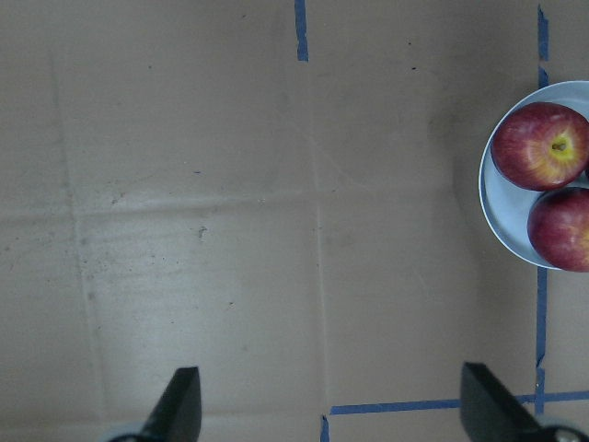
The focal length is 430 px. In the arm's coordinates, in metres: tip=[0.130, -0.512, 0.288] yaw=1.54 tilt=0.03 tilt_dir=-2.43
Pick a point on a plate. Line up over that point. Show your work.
Plate: at (506, 203)
Spot straight below the gripper: (314, 257)
Gap right in the image ≈ 0.194 m
Gap up in the image ≈ 0.053 m
Image right, in the arm's axes = (cos(yaw), sin(yaw)) = (cos(1.54), sin(1.54)) = (0.031, 1.000)
Image up, in the arm's axes = (-sin(yaw), cos(yaw)) = (-1.000, 0.031)
Move = gap right × image right + gap up × image up = 0.194 × (0.031, 1.000) + 0.053 × (-1.000, 0.031) = (-0.047, 0.196) m
New position = tip + move = (0.130, -0.512) + (-0.047, 0.196) = (0.083, -0.316) m
Distance to move = √((-0.047)² + 0.196²) = 0.202 m
Lined up before the move (within 0.02 m)? 0.202 ≥ 0.02, so no
